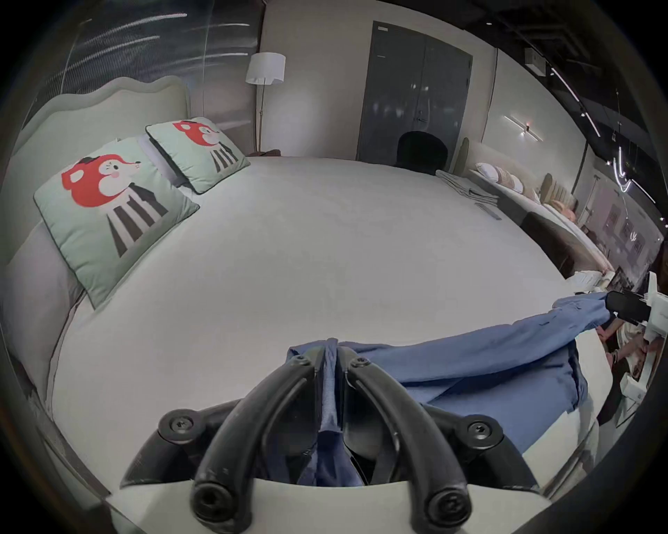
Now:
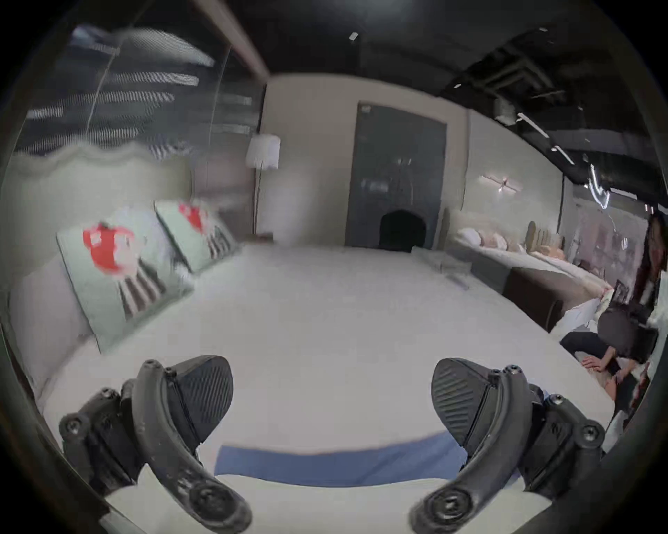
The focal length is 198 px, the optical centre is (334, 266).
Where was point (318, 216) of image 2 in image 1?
[328, 134]
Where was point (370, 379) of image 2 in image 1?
[434, 299]
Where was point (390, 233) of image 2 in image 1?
[410, 152]
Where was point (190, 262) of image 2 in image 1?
[193, 180]
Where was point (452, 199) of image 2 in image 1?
[473, 130]
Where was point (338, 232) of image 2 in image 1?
[349, 150]
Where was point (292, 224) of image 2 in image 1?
[299, 144]
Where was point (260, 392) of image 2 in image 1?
[308, 322]
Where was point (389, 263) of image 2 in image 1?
[417, 181]
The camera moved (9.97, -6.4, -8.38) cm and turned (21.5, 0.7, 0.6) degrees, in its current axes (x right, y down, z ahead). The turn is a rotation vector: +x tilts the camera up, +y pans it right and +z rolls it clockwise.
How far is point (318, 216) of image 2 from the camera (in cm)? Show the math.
In image 1: (328, 134)
Lens distortion: too large to triangulate
Depth: about 276.5 cm
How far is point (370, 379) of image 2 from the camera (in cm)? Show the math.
In image 1: (434, 299)
Lens distortion: too large to triangulate
Depth: about 36.1 cm
